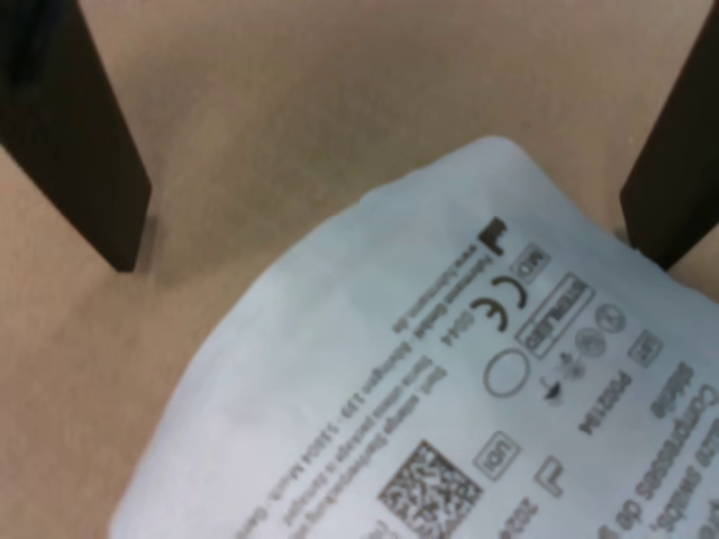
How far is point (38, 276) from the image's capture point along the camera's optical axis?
11.9 cm

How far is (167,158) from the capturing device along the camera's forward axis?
0.13m

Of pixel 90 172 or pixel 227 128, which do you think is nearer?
pixel 90 172

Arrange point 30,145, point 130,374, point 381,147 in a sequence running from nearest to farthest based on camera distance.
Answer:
1. point 30,145
2. point 130,374
3. point 381,147

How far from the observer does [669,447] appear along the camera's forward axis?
94 mm

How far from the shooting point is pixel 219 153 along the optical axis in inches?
5.16

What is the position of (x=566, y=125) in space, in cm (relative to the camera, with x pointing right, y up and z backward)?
(4.0, 2.8, -13.6)

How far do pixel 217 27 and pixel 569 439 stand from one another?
0.11 m

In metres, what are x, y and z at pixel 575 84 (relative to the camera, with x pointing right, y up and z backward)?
(0.043, 0.037, -0.141)

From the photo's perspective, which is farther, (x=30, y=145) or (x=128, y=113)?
(x=128, y=113)

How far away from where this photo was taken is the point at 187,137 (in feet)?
0.43

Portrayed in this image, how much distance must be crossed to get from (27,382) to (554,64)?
4.51 inches

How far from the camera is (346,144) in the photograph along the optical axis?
133 mm

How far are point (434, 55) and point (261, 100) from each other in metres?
0.04

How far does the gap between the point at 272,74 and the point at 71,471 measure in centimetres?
8.2

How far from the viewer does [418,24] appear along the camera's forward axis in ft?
0.48

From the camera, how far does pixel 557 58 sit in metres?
0.14

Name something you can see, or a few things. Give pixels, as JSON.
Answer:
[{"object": "white packet", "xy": [451, 382]}]
